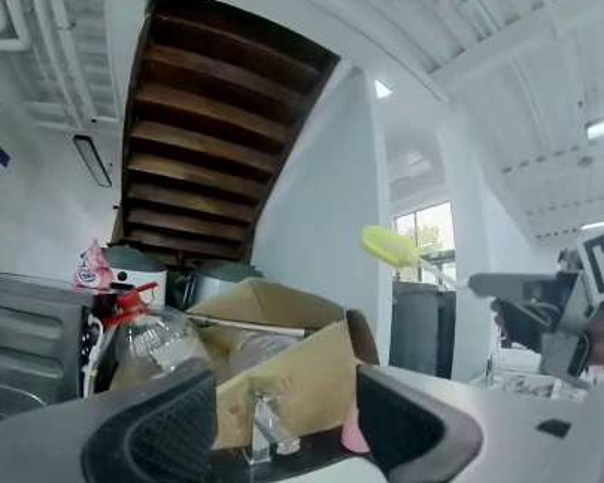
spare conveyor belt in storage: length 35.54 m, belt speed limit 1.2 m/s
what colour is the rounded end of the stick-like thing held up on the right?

It's a bright yellow-green.

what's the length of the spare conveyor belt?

The spare conveyor belt is 35.54 m long.

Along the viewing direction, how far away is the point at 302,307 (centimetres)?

67.9cm

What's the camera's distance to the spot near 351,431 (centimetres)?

37.7cm

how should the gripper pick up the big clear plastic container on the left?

Grip it gently by the top so the thin plastic doesn't get crushed.

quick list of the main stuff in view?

Staircase, cardboard box, clear plastic container, bins, window, ceiling lights, robot gripper parts

